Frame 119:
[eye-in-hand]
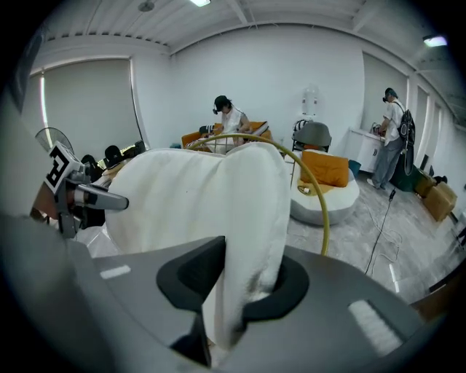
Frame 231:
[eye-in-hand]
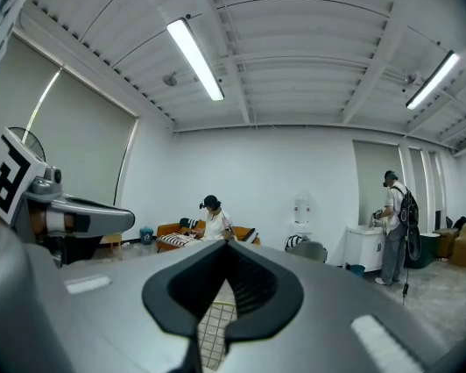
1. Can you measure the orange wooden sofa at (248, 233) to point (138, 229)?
2.21 metres
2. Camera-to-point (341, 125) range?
1.94 metres
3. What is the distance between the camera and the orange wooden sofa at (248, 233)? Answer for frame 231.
2.02 metres
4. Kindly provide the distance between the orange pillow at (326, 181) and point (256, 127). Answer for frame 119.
1.50 metres
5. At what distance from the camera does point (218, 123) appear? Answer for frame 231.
2.65 metres
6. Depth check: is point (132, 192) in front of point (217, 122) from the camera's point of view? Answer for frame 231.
yes
